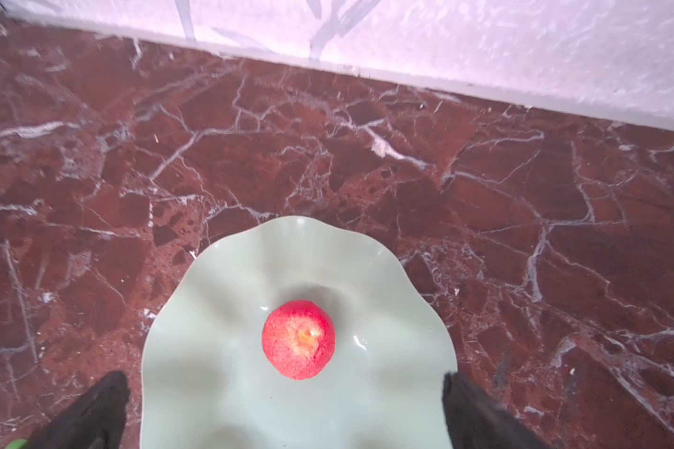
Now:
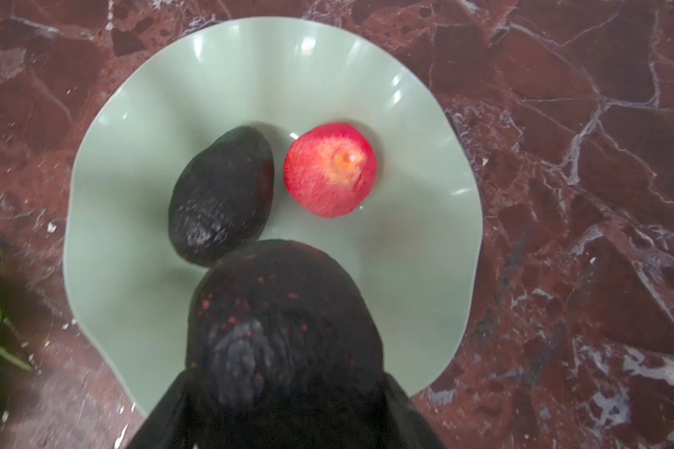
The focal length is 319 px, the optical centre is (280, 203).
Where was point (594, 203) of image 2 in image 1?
[560, 316]
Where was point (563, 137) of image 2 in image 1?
[519, 260]
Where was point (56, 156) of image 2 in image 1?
[114, 335]
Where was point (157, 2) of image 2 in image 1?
[184, 200]
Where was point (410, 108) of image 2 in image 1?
[378, 274]
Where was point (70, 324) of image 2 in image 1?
out of view
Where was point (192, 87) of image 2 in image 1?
[215, 279]
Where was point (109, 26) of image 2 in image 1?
[150, 224]
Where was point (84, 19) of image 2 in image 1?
[132, 221]
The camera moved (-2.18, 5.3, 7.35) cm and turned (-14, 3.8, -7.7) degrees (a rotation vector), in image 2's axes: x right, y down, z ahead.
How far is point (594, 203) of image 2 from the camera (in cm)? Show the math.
In image 1: (560, 316)
Lens distortion: small, but non-square pixels can throw off triangulation
Depth by eye ≈ 24.9 cm
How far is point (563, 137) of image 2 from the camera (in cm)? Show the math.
In image 1: (519, 260)
Lens distortion: small
Corrected for the turn = (519, 260) rotated by (14, -3.8, 7.7) degrees = (478, 209)
Parallax in x = 478 − 563 = -85 px
Pixels from centre = 478 − 280 = 198 px
Depth = (focal length × move right − pixels from centre × move ahead) / parallax = (319 × (-2.18) − 198 × 7.35) / (-85) = (-695.42 − 1455.3) / (-85) = -2150.72 / (-85) = 25.3 cm
